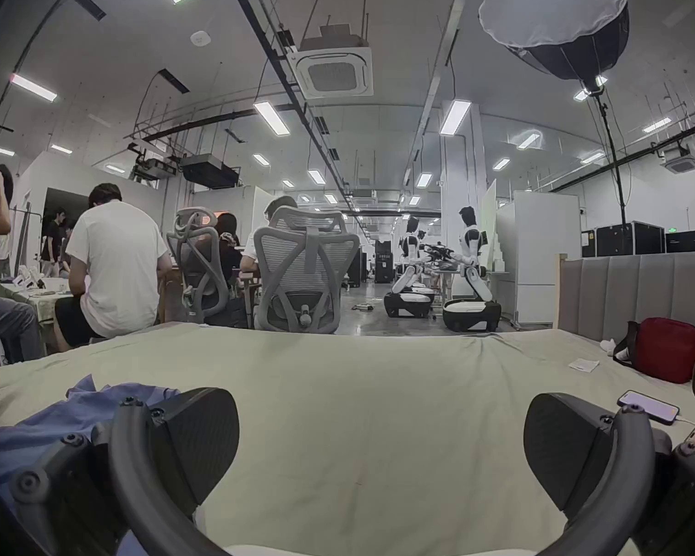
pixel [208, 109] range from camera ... 16.2 ft.
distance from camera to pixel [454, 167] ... 17.6 ft.
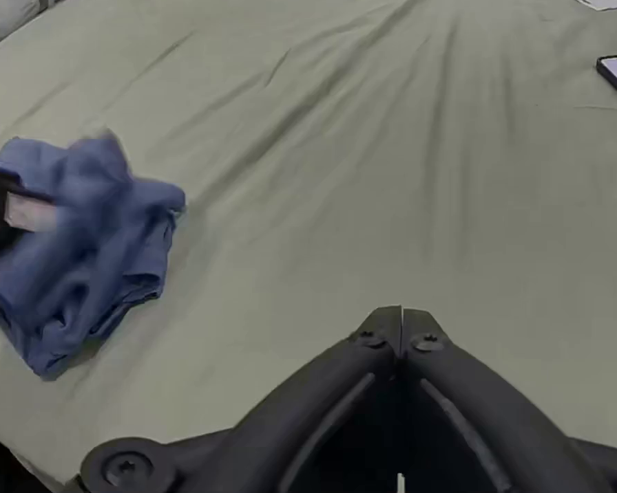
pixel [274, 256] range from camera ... 0.8 ft.
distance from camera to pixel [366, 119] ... 1.0 ft.
